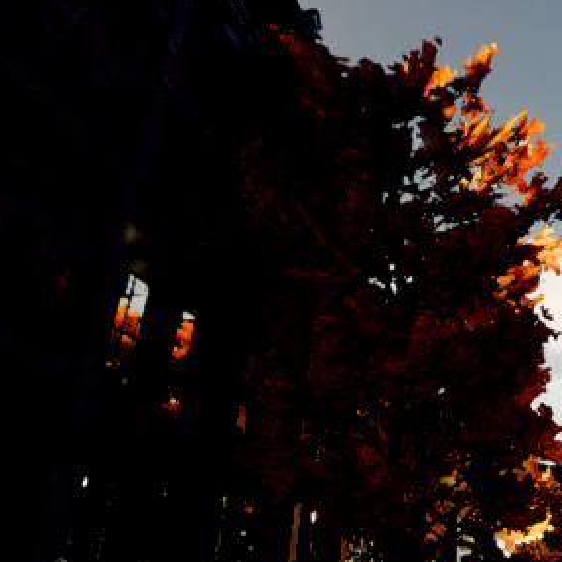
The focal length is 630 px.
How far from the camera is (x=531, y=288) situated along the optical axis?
17.9 metres

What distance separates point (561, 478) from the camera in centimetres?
5398

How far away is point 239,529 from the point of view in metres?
13.5

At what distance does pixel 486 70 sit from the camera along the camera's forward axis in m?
10.9

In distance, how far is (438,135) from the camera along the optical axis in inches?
447

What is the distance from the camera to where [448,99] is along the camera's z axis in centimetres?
1056

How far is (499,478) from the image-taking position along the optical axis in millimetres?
9151

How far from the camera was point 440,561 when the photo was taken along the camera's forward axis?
44.9 meters

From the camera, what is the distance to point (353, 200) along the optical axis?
30.0ft

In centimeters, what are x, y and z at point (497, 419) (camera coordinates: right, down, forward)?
(290, 177, 881)
